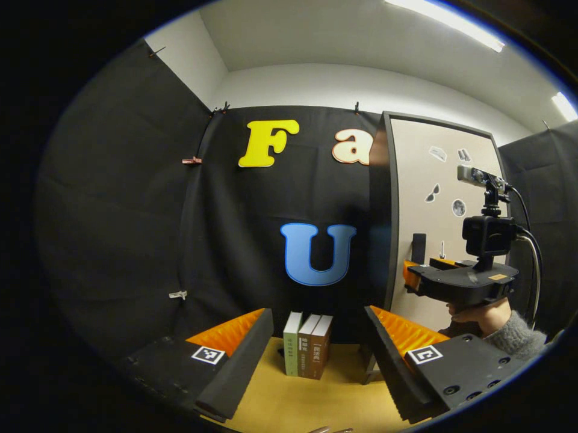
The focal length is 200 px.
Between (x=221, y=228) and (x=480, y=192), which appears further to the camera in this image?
(x=221, y=228)

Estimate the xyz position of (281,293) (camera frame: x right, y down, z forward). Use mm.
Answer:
(-42, 385, 788)

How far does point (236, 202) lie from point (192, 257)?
0.349 meters

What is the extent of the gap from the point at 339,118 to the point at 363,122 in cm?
13.8

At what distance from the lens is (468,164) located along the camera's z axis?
1.092ft

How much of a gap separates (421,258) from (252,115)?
1.081 meters

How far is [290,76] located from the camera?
3.537 feet

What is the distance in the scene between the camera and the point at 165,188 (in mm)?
688

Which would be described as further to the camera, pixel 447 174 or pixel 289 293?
pixel 289 293

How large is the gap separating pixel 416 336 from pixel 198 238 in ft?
2.902

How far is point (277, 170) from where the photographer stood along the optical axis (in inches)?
34.08

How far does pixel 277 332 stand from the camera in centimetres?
75.7

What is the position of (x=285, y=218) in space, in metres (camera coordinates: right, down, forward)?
(-0.017, 0.010, 0.835)

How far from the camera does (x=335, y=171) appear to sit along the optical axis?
860mm

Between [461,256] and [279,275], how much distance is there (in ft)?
2.261

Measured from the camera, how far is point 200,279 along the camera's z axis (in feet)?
2.560

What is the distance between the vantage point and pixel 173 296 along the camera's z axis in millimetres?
675

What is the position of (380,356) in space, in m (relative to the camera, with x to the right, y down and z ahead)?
(0.050, 0.095, 0.076)

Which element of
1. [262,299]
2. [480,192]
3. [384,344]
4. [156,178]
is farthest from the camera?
[262,299]

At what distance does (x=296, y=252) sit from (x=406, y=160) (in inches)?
23.39

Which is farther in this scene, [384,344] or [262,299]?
[262,299]

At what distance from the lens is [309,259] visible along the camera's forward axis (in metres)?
0.807

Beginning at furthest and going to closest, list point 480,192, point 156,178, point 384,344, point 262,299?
point 262,299 > point 156,178 > point 480,192 > point 384,344
